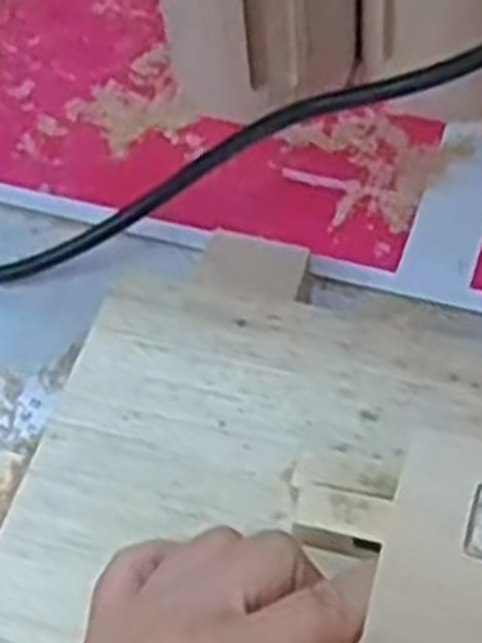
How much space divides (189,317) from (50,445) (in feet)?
0.212

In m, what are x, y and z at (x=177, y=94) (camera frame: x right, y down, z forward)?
(-0.026, -0.096, 0.505)

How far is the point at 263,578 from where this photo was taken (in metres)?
0.291

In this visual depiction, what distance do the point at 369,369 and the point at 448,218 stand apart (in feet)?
0.335

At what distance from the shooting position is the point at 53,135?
0.493 metres

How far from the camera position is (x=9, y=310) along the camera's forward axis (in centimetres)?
44.3

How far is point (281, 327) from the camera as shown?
39.1 cm

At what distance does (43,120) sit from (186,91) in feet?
0.201

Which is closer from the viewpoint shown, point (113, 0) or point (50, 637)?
point (50, 637)

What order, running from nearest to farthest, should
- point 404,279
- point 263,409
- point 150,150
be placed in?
point 263,409
point 404,279
point 150,150

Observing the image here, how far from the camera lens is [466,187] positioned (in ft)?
1.515

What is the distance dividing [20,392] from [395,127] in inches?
7.51

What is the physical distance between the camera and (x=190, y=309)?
1.303ft

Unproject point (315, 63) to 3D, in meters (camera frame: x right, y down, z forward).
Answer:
(0.031, -0.103, 0.474)

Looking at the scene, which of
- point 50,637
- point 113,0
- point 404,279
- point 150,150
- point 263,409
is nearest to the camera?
point 50,637

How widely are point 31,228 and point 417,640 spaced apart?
0.270 metres

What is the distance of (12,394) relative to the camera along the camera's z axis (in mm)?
421

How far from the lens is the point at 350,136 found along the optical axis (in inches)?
19.00

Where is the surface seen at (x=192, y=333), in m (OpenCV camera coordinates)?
(-0.016, 0.004, 0.392)

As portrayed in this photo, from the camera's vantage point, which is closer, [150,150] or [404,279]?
[404,279]

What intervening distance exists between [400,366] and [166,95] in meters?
0.189

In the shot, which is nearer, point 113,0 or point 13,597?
point 13,597

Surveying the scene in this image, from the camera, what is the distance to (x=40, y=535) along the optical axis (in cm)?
35.4
